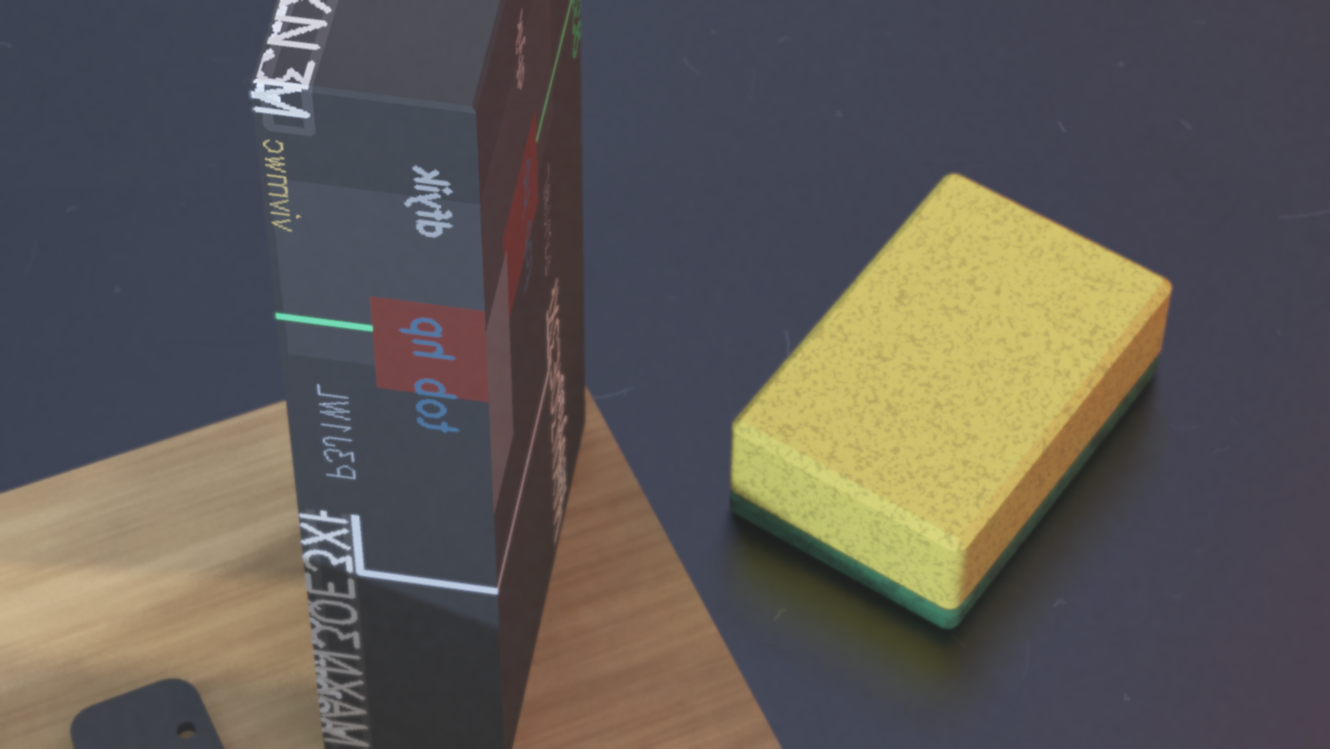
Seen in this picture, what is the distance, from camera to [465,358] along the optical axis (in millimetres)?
667

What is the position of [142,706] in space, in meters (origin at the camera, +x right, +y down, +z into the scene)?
(-0.106, 0.067, 0.778)

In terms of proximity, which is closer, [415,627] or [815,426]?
[415,627]

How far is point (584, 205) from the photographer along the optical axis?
0.868 meters

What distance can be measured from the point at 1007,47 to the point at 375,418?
0.875 feet

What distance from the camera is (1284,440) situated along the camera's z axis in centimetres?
82.8

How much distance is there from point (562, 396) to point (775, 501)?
53mm

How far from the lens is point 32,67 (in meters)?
0.893

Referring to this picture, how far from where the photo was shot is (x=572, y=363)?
790mm

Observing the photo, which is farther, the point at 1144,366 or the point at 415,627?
the point at 1144,366

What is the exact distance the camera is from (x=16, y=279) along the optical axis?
853 mm

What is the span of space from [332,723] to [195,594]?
0.173 feet

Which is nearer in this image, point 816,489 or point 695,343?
point 816,489

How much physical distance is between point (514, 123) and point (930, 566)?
0.547ft

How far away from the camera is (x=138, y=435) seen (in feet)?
2.709

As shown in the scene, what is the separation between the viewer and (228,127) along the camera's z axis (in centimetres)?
88.2

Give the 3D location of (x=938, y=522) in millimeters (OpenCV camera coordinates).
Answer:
(55, 30, 775)
